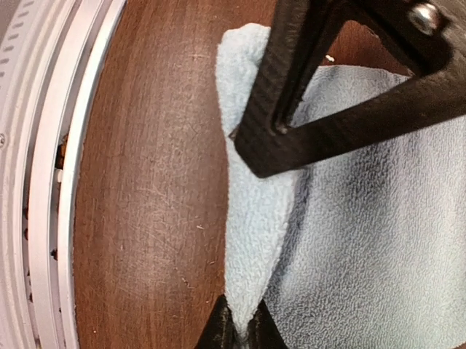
Q1. to point at the towel near (348, 241) how must the gripper move in left right and up down
In centimeters, please. A rough figure will do. Return JSON. Positive means right and down.
A1. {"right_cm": 5, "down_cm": -2}

Q2. Distance the end effector must still advance to draw even with the towel near (348, 241) in centimeters? A rough figure will do. Return JSON.
A2. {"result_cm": 2}

